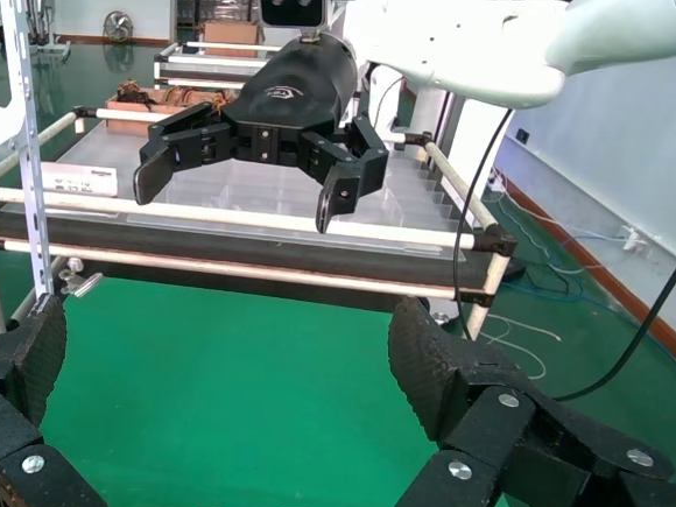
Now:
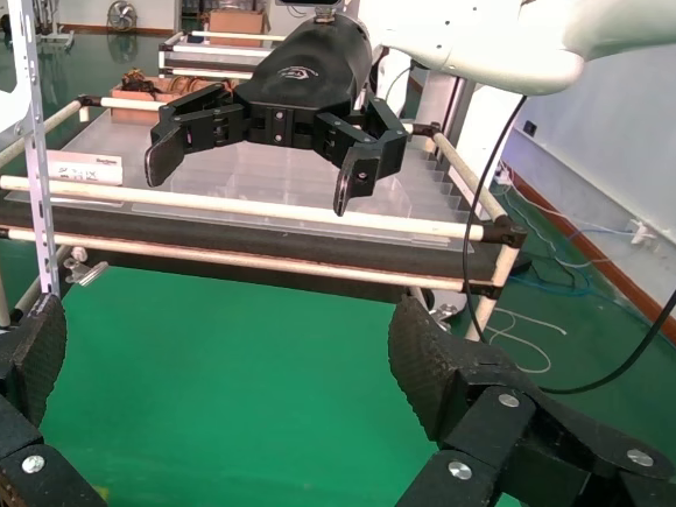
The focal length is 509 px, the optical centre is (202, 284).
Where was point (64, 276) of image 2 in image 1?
[59, 288]
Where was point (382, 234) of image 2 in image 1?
[375, 243]
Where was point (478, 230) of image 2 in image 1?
[469, 238]
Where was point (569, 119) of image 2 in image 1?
[560, 128]
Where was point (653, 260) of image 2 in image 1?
[645, 266]
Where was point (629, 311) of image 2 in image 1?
[623, 316]
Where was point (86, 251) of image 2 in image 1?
[82, 261]
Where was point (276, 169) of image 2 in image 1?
[270, 179]
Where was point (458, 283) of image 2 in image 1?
[450, 292]
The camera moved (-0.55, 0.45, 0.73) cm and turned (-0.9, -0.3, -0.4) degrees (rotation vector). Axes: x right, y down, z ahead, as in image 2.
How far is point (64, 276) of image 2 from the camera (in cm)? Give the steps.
Same point in image 1: (59, 288)
Lens distortion: small
Without the rotation = (59, 288) rotated by (0.9, 0.3, 0.4) degrees = (62, 279)
Parallax in y = 279 - 276 = 3 px, too small to triangulate
Depth ≈ 107.4 cm
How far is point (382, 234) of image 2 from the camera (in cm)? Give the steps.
Same point in image 1: (375, 243)
Lens distortion: small
Without the rotation = (375, 243) rotated by (0.9, 0.3, 0.4) degrees = (379, 236)
Parallax in x = 379 - 382 = -3 px, too small to triangulate
Depth ≈ 100.6 cm
